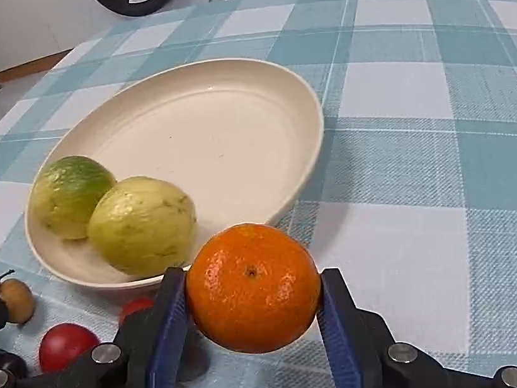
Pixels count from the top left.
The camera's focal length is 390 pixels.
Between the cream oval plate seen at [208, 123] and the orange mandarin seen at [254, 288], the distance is 18.6 cm.
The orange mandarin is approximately 3.9 cm in width.
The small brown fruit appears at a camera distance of 18.2 cm.
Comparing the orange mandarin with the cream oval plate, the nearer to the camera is the orange mandarin.
